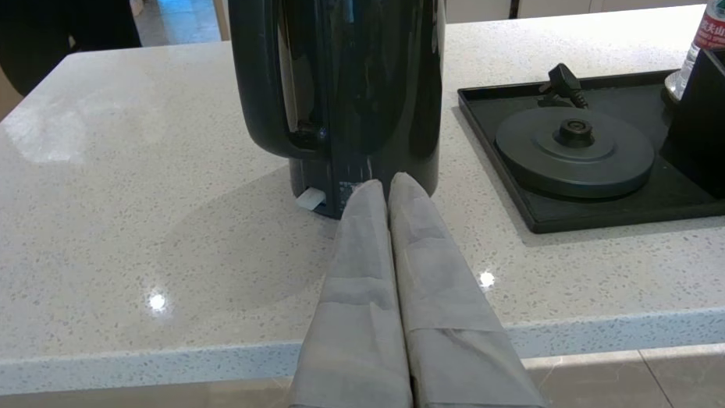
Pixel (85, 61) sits 76.9 cm from the camera.
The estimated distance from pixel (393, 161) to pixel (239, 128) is 24.8 cm.
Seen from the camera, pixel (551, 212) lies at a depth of 43.5 cm.
